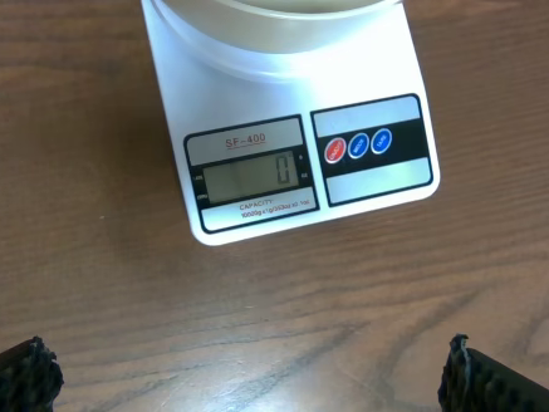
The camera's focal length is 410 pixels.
(1) Okay, and how long is the display at pixel <245, 177>? Reply in plain English.
Solution: Approximately 0.050 m.
(2) Measure the width of the display at pixel <245, 177> from the image. Reply in plain English.
Solution: Around 0.019 m across.
(3) Now find how far the scale at pixel <302, 133> is from the display at pixel <245, 177>. Reply in plain English.
Solution: Best guess: 0.041 m.
(4) what depth is the display at pixel <245, 177> at
Reply in plain English.
Solution: Depth: 0.225 m.
(5) The scale at pixel <302, 133> — depth? Reply in plain English.
Solution: Roughly 0.230 m.
